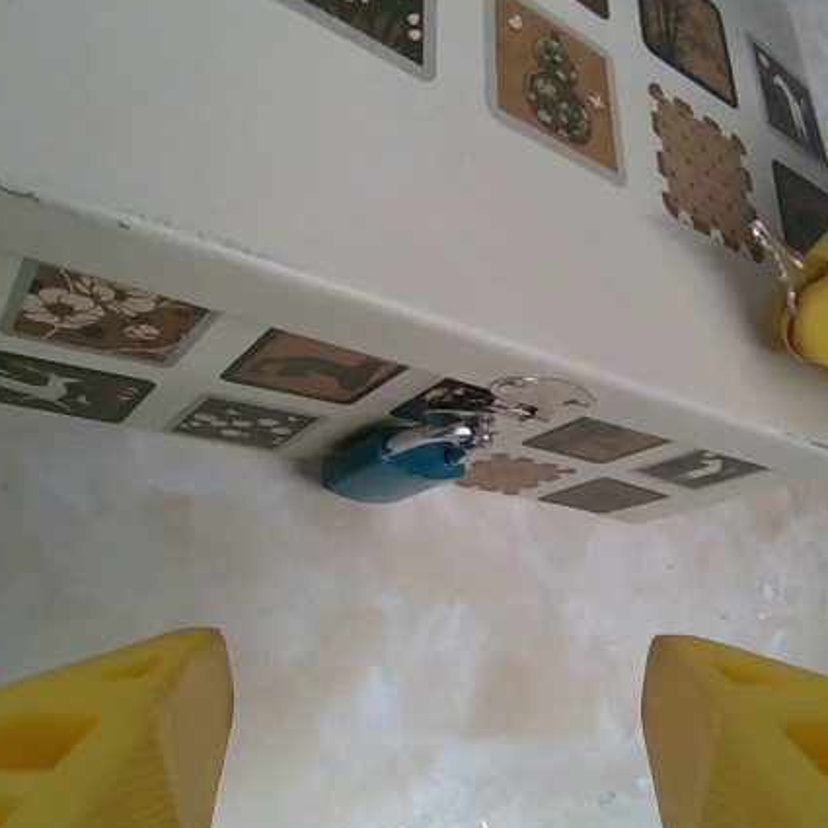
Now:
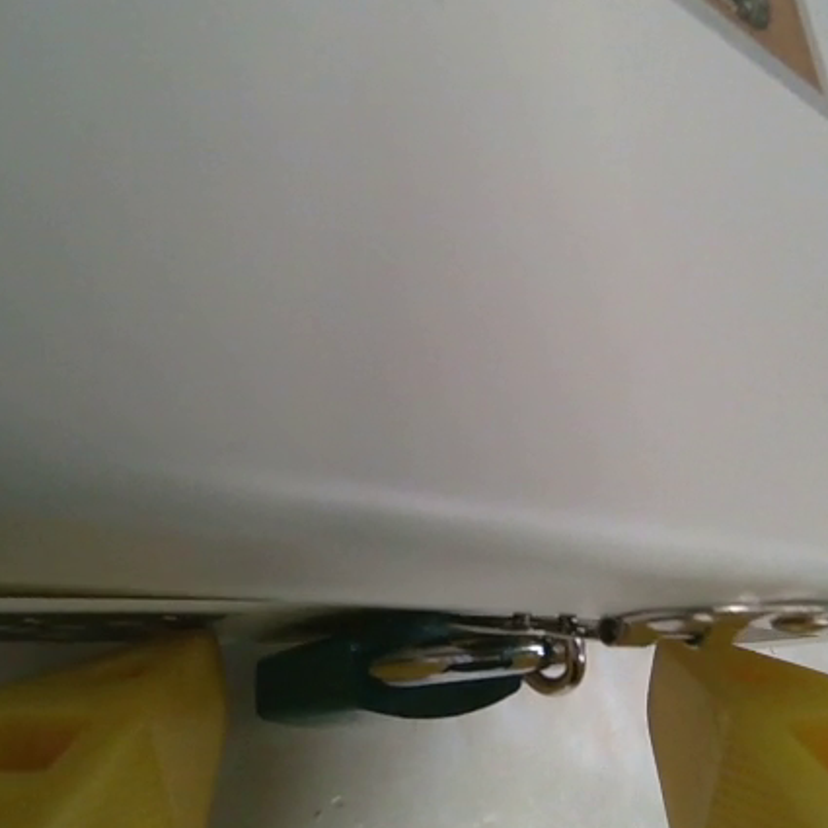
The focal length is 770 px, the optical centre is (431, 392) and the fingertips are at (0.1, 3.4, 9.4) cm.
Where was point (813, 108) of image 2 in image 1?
[609, 182]
